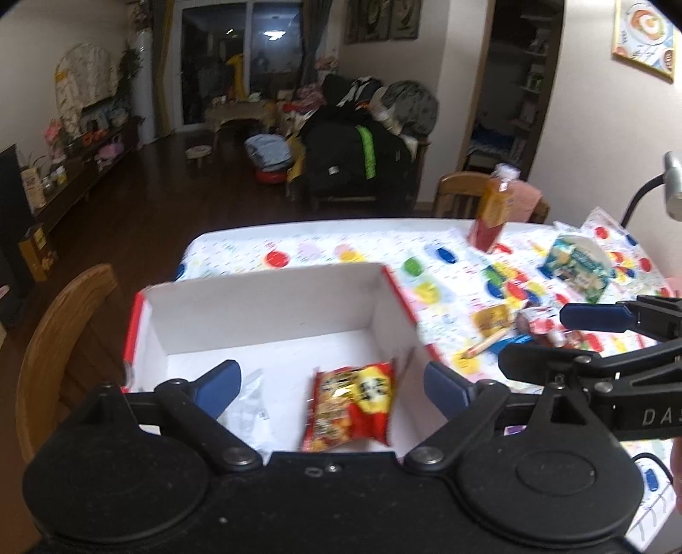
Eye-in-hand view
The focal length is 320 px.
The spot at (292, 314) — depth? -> Roughly 37 cm
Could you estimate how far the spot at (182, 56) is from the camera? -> Roughly 323 cm
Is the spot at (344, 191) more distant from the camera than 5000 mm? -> No
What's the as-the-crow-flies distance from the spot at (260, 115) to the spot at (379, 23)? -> Roughly 161 cm
